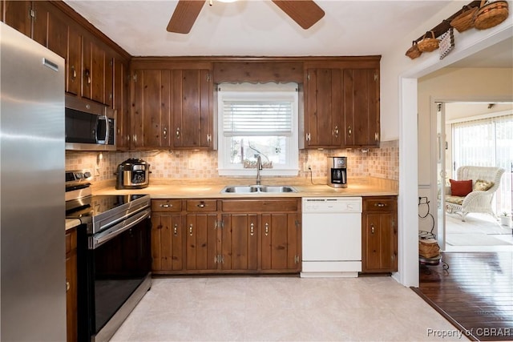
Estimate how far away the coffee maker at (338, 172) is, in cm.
324.8
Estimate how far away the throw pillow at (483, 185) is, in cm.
527.7
